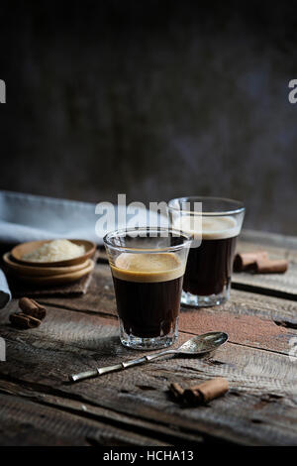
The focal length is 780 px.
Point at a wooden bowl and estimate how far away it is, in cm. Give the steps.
Position in the image: (65, 263)
Opposite edges: (11, 254), (94, 252)
Apparent size = √((94 - 11)² + (254 - 252)²) = 83 px
Physical size ≈ 8.0 cm
Distance = focal length × physical size / apparent size = 780 × 8.0 / 83 = 75.2 cm
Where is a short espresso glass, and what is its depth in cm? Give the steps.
Position in the image: (148, 284)
Opposite edges: (146, 227), (148, 348)
Apparent size = √((148 - 146)² + (348 - 227)²) = 121 px
Physical size ≈ 9.2 cm
Distance = focal length × physical size / apparent size = 780 × 9.2 / 121 = 59.3 cm
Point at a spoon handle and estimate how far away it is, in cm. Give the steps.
Position in the image: (117, 366)
Opposite edges: (69, 379), (174, 351)
Apparent size = √((174 - 69)² + (379 - 351)²) = 109 px
Physical size ≈ 7.5 cm
Distance = focal length × physical size / apparent size = 780 × 7.5 / 109 = 53.7 cm
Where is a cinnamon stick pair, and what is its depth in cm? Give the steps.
Position in the image: (200, 391)
Opposite edges: (173, 396), (228, 387)
Apparent size = √((228 - 173)² + (396 - 387)²) = 56 px
Physical size ≈ 3.7 cm
Distance = focal length × physical size / apparent size = 780 × 3.7 / 56 = 51.5 cm
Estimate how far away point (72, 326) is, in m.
0.631
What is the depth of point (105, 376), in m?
0.551
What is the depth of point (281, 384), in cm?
54.0
